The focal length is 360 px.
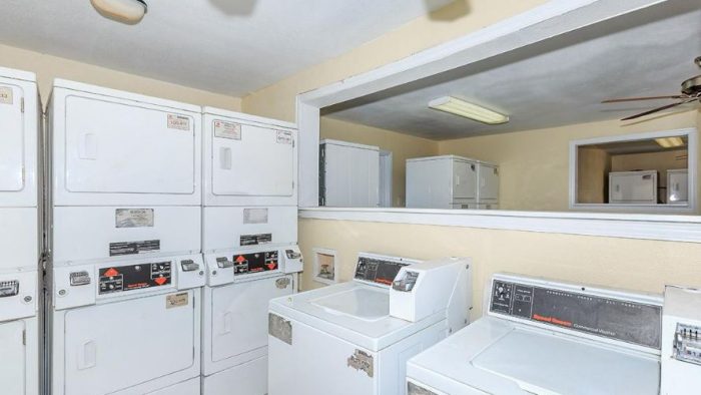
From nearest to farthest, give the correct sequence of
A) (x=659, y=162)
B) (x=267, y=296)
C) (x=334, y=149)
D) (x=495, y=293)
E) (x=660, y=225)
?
1. (x=660, y=225)
2. (x=495, y=293)
3. (x=267, y=296)
4. (x=334, y=149)
5. (x=659, y=162)

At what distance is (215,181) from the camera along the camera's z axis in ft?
7.29

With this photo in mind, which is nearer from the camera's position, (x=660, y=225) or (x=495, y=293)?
(x=660, y=225)

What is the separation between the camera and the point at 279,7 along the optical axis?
6.50 ft

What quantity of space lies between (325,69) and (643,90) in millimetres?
3003

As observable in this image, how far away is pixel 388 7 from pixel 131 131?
154cm

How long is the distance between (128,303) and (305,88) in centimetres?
191

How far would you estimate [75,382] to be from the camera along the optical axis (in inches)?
69.5

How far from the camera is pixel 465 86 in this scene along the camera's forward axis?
3.27 m

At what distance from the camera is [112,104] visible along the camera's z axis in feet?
6.10

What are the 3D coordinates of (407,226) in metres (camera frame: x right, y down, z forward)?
(0.34, 0.17, 2.17)

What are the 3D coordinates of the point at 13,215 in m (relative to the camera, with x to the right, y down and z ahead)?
(-1.49, 0.08, 1.58)

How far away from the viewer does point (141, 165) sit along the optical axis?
1951mm

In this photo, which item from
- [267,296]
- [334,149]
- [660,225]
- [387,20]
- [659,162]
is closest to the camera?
[660,225]

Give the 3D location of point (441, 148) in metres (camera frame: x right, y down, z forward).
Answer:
(1.58, -0.85, 6.25)

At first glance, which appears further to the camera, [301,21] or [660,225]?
[301,21]

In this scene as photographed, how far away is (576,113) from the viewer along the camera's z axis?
4.23m

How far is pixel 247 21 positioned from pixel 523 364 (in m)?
2.20

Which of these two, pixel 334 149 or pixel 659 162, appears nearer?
pixel 334 149

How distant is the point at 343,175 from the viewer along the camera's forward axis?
3375mm

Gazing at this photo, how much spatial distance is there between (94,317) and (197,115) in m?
1.21

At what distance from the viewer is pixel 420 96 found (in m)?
3.58

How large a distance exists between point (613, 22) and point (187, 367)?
3.22 metres
